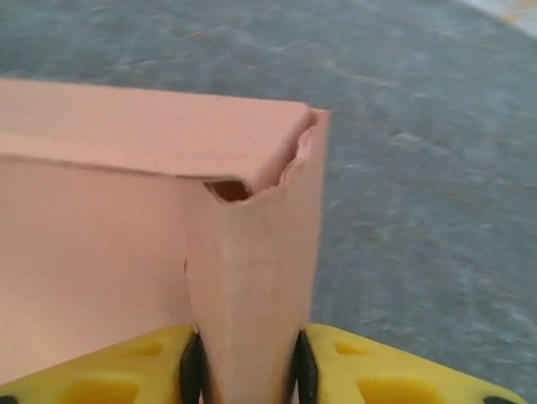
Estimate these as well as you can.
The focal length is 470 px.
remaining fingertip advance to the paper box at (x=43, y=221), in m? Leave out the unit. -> 0.04
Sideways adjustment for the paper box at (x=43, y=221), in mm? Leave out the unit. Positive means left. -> 56
